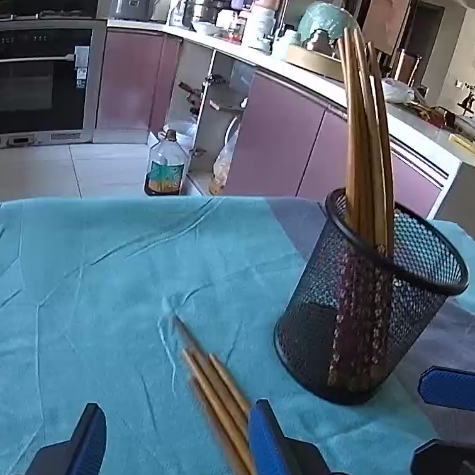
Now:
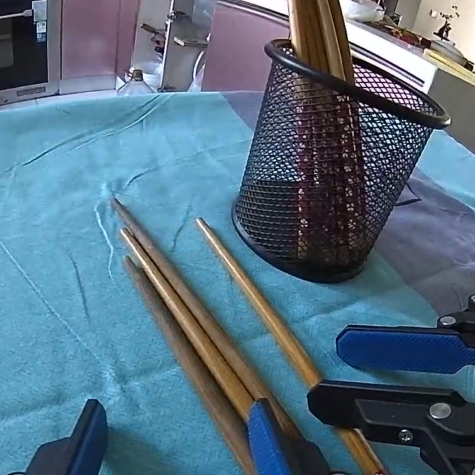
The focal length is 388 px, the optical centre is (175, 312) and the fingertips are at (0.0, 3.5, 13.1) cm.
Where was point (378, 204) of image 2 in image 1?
[398, 338]
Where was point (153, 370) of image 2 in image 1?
out of view
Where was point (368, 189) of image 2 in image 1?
[392, 329]
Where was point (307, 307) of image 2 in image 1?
[330, 427]
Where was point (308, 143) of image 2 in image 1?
[348, 291]
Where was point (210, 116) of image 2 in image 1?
[256, 225]
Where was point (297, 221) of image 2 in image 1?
[330, 356]
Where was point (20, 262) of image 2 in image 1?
[94, 371]
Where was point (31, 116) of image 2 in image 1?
[92, 209]
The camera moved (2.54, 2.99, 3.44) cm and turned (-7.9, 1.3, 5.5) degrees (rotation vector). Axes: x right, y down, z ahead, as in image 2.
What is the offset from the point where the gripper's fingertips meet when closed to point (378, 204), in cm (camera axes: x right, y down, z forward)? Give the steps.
In image 1: (398, 338)
Lens distortion: too large to triangulate
Depth ~ 14.9 cm
Right of the camera ~ 8.9 cm
Down from the camera ~ -4.8 cm
From the fingertips = (right, down, depth) - fingertips = (8.9, -4.8, 14.9) - (0.0, 3.5, 13.1) = (8.9, -8.3, 1.8) cm
Between the fingers? no
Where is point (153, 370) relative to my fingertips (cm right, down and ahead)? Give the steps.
In image 1: out of view, so can't triangulate
Depth ~ 13.9 cm
Right of the camera = (x - centre x) * depth / focal length = (153 - 175) * 13.9 / 388 = -0.8 cm
Down from the camera = (y - centre y) * depth / focal length = (370 - 312) * 13.9 / 388 = 2.1 cm
From the fingertips = (right, down, depth) - fingertips = (-0.8, 2.1, 13.9) - (0.0, 3.5, 13.1) = (-0.8, -1.4, 0.8) cm
Between the fingers? maybe
